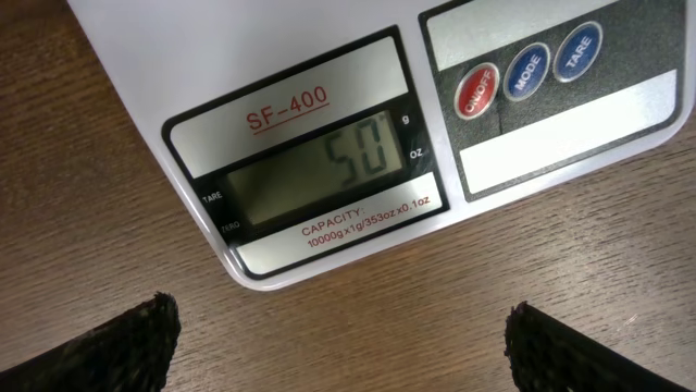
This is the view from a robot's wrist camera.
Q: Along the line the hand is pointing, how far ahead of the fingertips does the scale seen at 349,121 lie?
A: 2.6 cm more.
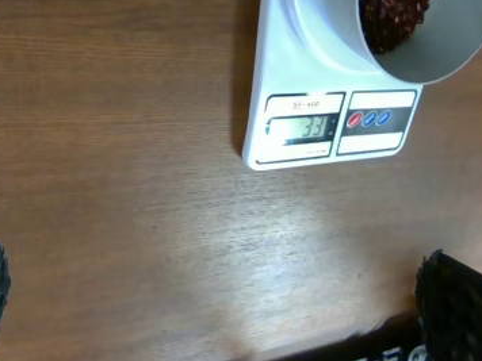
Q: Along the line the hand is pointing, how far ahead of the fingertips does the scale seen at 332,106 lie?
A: 22.9 cm more.
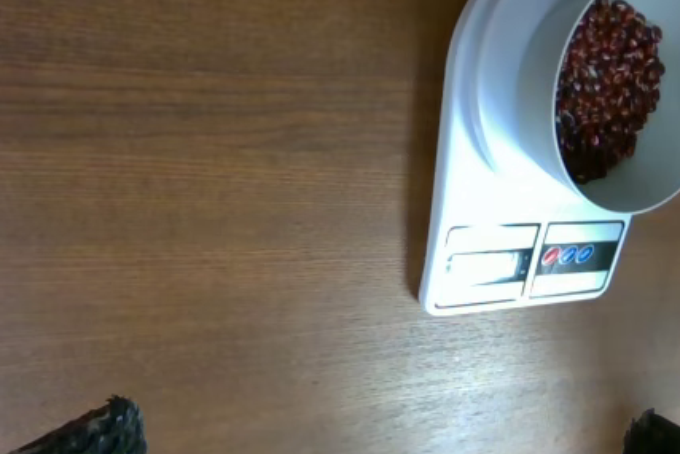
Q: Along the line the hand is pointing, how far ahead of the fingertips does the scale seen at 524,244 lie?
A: 23.0 cm more.
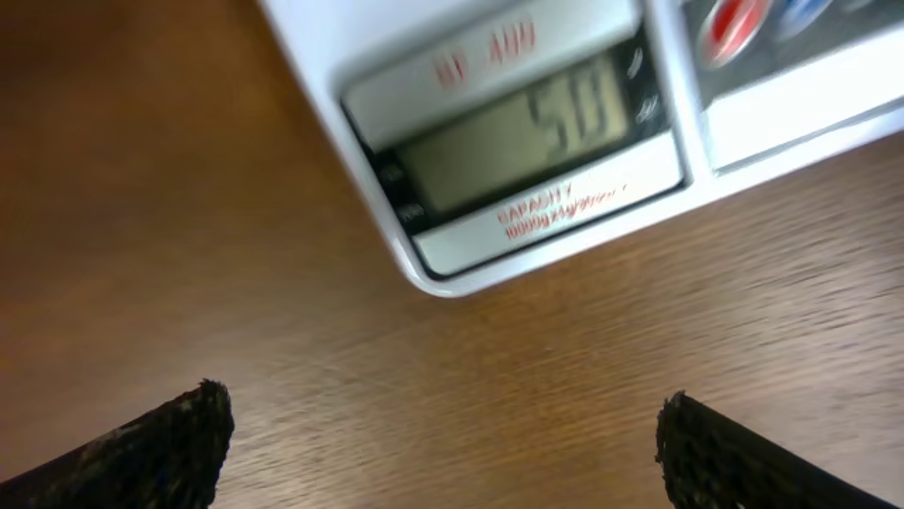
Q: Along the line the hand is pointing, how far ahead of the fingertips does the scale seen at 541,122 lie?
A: 3.6 cm more.
